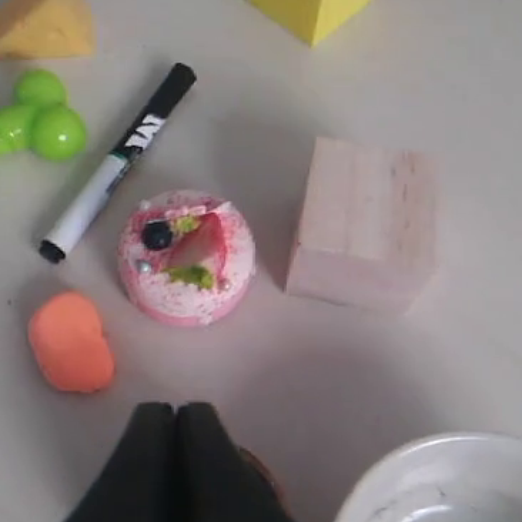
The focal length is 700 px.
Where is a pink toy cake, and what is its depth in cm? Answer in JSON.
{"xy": [186, 253], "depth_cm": 32.7}
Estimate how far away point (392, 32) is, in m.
0.45
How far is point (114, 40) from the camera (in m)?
0.45
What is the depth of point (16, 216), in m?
0.39
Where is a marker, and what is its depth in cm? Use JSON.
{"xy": [147, 124], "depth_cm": 40.4}
